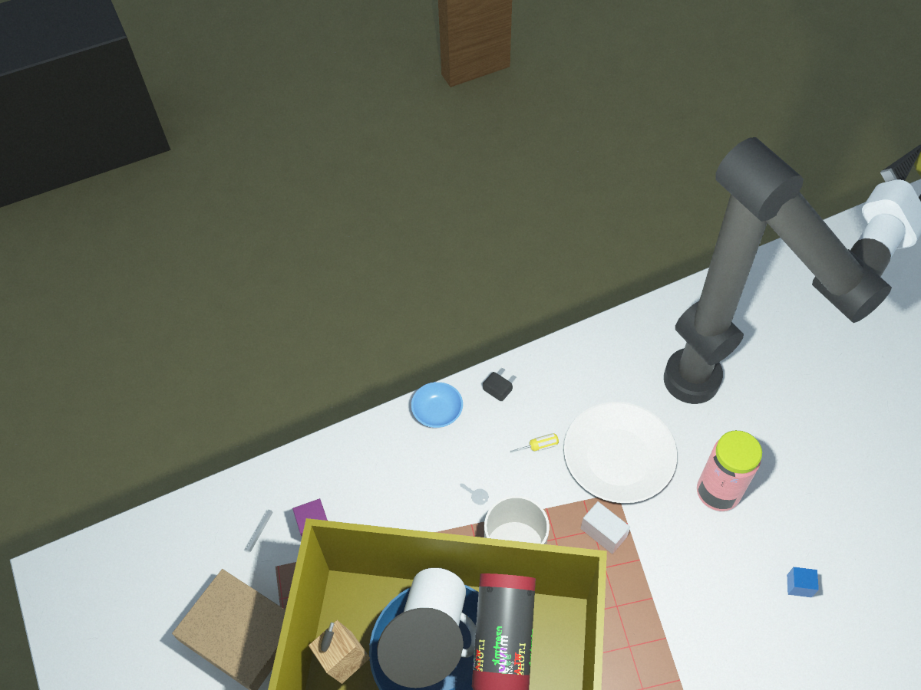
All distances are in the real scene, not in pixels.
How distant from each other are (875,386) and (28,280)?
2.07 metres

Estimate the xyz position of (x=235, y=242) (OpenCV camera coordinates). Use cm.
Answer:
(-60.8, -27.6, 256.2)

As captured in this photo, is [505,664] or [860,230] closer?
[505,664]

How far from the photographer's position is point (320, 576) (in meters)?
1.28

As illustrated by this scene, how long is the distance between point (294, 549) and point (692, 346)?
64.5 cm

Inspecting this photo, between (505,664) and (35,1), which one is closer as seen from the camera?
(505,664)

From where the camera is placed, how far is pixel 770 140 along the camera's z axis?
272.7 cm

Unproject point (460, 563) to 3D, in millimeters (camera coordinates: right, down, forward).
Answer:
(-1, 288, 1250)

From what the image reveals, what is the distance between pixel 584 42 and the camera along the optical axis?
2.97 m

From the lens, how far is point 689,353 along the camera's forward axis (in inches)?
55.44

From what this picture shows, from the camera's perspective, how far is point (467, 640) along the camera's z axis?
1278 mm

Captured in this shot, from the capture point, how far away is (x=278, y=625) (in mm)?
1265

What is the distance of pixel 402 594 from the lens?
1.25 metres

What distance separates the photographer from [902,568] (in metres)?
1.33

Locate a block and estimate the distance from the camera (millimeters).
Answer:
(802, 582), 1289 millimeters

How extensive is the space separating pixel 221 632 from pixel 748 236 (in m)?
0.85

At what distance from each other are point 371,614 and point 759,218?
727mm

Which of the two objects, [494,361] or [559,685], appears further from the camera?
[494,361]
